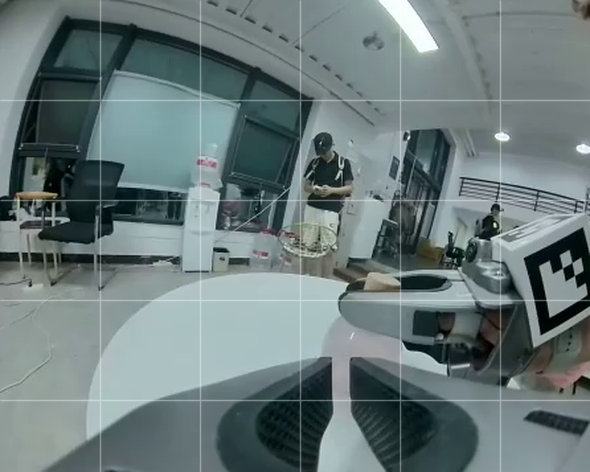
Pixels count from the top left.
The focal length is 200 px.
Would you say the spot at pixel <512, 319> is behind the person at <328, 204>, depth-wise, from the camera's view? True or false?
false

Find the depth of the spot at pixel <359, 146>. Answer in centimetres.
Looks like 313 cm.

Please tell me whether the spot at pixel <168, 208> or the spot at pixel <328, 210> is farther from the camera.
The spot at pixel <168, 208>, it's more distant.

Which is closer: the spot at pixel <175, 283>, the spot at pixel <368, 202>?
Closer: the spot at pixel <175, 283>

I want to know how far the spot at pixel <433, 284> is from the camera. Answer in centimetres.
The spot at pixel <433, 284> sits about 14 cm away.

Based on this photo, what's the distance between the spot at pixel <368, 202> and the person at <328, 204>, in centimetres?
It comes to 123 cm.

